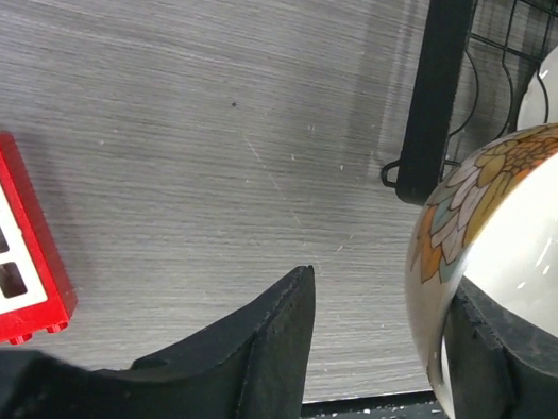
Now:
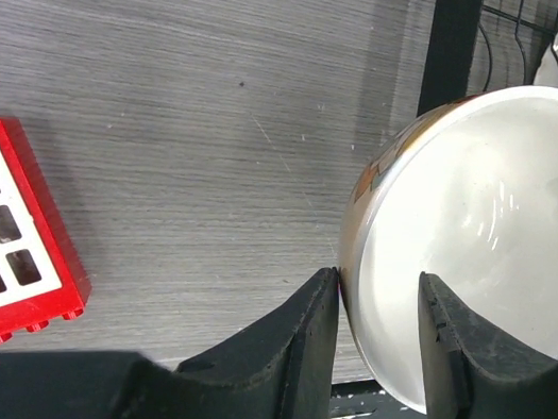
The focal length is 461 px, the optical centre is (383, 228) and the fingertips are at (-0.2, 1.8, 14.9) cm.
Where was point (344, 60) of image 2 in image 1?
[335, 82]
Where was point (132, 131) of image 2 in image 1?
[124, 147]
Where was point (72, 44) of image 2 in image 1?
[69, 62]
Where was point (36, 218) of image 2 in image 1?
[25, 231]
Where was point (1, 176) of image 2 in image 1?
out of view
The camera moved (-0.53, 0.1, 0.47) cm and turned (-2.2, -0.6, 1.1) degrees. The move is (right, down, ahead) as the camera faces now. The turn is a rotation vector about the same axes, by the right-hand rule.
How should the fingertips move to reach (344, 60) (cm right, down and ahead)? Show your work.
In image 1: (335, 82)
Lens distortion: small
With the camera's turn undone = (335, 82) rotated by (2.2, 0.6, -1.1) degrees = (336, 63)
Shift in x = 336 - 344 = -8 px, too small to triangulate
Depth ≈ 29.6 cm
Right of the camera = (x - centre x) × depth / focal length = (344 - 383) × 29.6 / 461 = -2.5 cm
Down from the camera = (y - centre y) × depth / focal length = (60 - 228) × 29.6 / 461 = -10.8 cm
Offset = (right, down, depth) - fingertips = (-2.5, -10.8, 29.6) - (-0.2, 1.8, 14.9) = (-2.3, -12.6, 14.7) cm
Would closing now pinch that exact spot? no
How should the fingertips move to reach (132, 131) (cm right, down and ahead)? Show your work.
In image 1: (124, 147)
Lens distortion: small
With the camera's turn undone = (124, 147) rotated by (2.2, 0.6, -1.1) degrees = (127, 134)
Shift in x = 127 - 132 = -5 px, too small to triangulate
Depth ≈ 25.1 cm
Right of the camera = (x - centre x) × depth / focal length = (132 - 383) × 25.1 / 461 = -13.7 cm
Down from the camera = (y - centre y) × depth / focal length = (131 - 228) × 25.1 / 461 = -5.3 cm
Offset = (right, down, depth) - fingertips = (-13.7, -5.3, 25.1) - (-0.2, 1.8, 14.9) = (-13.5, -7.1, 10.2) cm
Would closing now pinch that exact spot? no
